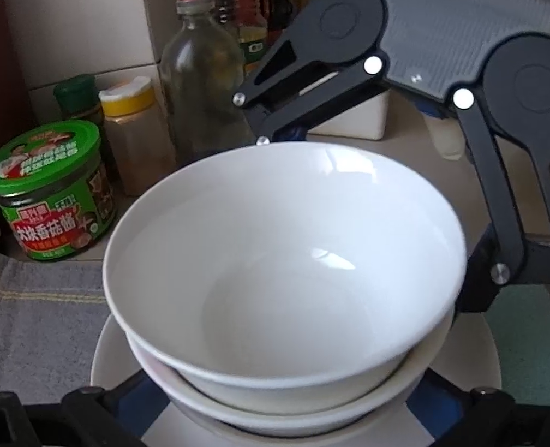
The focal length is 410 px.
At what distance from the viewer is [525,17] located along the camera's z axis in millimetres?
111

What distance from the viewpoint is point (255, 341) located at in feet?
0.43

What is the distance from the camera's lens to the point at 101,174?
296mm

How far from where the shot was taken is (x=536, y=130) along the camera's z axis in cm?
11.3

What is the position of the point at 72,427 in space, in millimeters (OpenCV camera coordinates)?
(-48, 46, 77)

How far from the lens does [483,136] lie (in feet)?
0.41

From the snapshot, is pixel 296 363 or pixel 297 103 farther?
pixel 297 103

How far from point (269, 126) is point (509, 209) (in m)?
0.11

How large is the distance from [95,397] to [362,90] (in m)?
0.15

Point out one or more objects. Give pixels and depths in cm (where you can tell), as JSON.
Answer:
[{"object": "plate", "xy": [103, 357]}, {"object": "grey cloth", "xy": [21, 319], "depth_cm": 23.5}, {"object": "bowls", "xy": [283, 264], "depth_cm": 15.6}]

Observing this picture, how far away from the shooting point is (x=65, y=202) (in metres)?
0.27

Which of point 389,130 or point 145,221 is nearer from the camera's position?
point 145,221

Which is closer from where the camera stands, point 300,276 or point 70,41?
point 300,276

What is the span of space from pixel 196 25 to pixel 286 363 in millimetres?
261

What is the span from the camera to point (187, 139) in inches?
12.83

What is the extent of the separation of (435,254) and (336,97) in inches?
3.10

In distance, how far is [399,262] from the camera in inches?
5.40

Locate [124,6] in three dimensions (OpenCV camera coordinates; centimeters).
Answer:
(-13.2, -19.4, 30.3)
